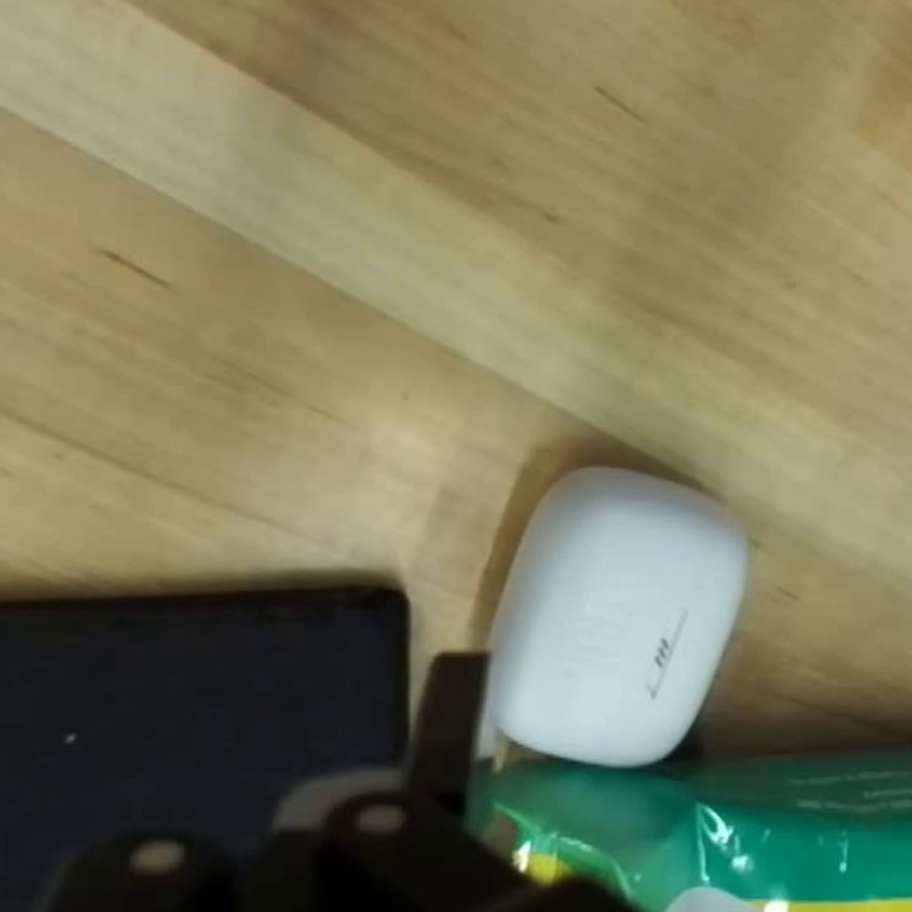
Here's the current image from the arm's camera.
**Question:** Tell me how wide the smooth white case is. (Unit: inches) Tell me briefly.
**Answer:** Edge to edge, the smooth white case spans 1.9 inches.

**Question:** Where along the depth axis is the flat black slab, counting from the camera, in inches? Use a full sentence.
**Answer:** The flat black slab is at a depth of 9.8 inches.

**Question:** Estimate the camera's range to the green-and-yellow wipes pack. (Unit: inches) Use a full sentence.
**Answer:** Looking through the camera, the green-and-yellow wipes pack is about 10.4 inches away.

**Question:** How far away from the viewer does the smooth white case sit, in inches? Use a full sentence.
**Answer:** The smooth white case is at a depth of 9.8 inches.

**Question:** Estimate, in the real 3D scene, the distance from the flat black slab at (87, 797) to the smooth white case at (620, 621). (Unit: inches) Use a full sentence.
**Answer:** The distance of the flat black slab from the smooth white case is about 4.4 inches.

